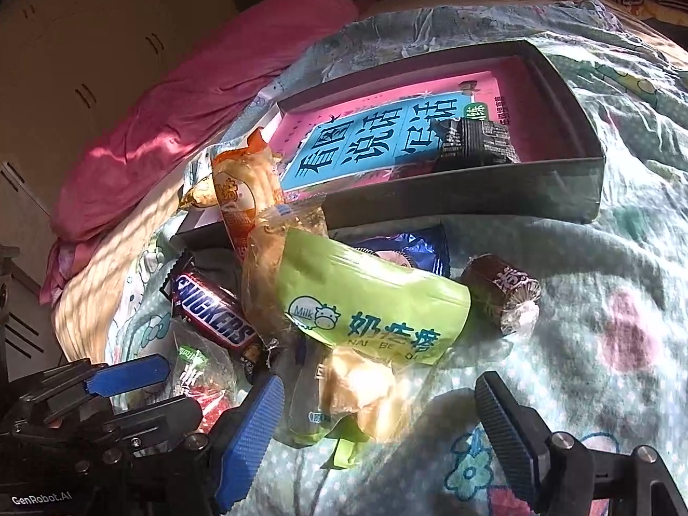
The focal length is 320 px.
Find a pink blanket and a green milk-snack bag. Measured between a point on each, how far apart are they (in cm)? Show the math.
Pink blanket: at (209, 89), depth ≈ 53.6 cm
Green milk-snack bag: at (362, 302), depth ≈ 11.6 cm
Offset in the image plane ≈ 59.8 cm
Depth offset = 53.6 − 11.6 = 42.0 cm
Total distance = √(offset in the image plane² + depth offset²) = √(59.8² + 42.0²) = 73.1 cm
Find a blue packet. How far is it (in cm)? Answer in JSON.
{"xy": [423, 248], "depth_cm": 15.1}
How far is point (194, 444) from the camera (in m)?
0.072
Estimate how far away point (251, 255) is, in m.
0.126
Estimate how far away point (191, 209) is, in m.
0.214
